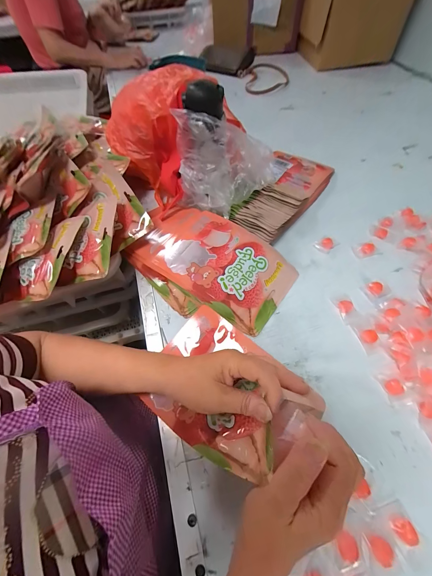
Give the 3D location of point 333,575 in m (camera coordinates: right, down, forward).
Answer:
(0.115, 0.280, 0.233)

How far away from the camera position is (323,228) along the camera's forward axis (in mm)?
482

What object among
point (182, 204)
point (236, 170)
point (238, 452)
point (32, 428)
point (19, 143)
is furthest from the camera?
point (19, 143)

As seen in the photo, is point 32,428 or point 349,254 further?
point 349,254

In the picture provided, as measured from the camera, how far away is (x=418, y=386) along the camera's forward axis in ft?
1.034

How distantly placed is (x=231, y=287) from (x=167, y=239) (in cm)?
17.0

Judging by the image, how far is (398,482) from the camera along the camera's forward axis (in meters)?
0.277

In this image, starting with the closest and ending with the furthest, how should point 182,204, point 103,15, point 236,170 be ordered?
point 236,170 < point 182,204 < point 103,15

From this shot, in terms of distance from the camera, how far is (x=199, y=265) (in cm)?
41.4

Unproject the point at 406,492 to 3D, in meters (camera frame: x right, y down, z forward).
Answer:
(0.217, 0.233, 0.272)

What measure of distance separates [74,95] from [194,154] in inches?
29.12

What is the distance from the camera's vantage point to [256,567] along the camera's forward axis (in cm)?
17.6

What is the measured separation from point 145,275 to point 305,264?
0.298 meters

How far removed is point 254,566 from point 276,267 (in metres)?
0.356

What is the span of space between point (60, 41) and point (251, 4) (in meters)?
0.794

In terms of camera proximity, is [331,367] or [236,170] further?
[236,170]

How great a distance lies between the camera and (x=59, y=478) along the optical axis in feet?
0.601

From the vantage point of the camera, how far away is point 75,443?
0.194m

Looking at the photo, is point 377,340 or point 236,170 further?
point 236,170

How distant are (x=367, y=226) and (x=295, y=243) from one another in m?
0.163

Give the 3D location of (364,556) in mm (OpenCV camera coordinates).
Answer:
(148, 267, 237)

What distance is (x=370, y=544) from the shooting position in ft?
0.803

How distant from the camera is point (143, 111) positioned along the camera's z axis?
431mm
